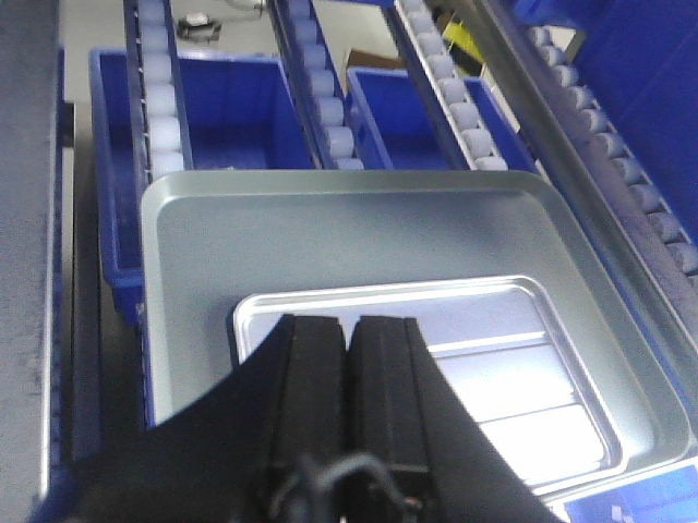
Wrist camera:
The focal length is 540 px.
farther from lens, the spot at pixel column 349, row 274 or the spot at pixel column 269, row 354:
spot at pixel column 349, row 274
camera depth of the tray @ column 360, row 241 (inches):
15.5
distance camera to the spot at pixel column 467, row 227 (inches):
17.2
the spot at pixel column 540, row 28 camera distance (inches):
24.9
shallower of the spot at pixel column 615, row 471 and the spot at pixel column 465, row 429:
spot at pixel column 465, row 429
